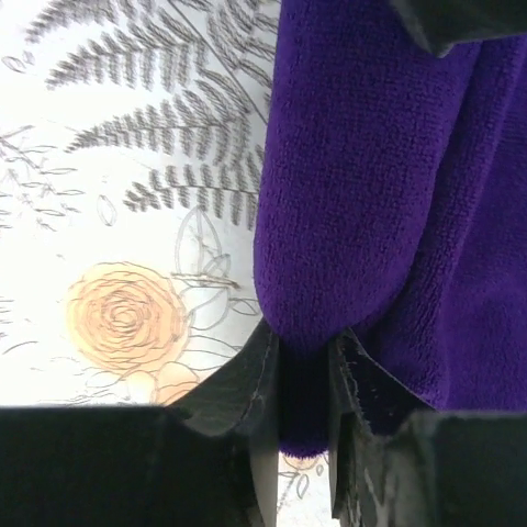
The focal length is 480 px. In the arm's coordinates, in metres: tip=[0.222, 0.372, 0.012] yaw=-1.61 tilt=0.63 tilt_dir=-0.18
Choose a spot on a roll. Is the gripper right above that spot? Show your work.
Roll: at (304, 391)
Spot straight below the gripper: (304, 324)
Offset right in the picture ≈ -0.002 m
Offset up in the picture ≈ -0.009 m
Picture right, in the arm's axes = (cos(yaw), sin(yaw)) = (cos(-1.61), sin(-1.61)) = (-0.039, -0.999)
Picture up, in the arm's axes = (-sin(yaw), cos(yaw)) = (0.999, -0.039)
Move = offset right * picture right + offset up * picture up = -0.002 * (-0.039, -0.999) + (-0.009) * (0.999, -0.039) = (-0.009, 0.002) m
New position = tip + move = (0.222, 0.372) + (-0.009, 0.002) = (0.213, 0.374) m
Distance to move = sqrt((-0.009)^2 + 0.002^2) = 0.009 m
Lined up (within 0.02 m)? 0.009 < 0.02, so yes
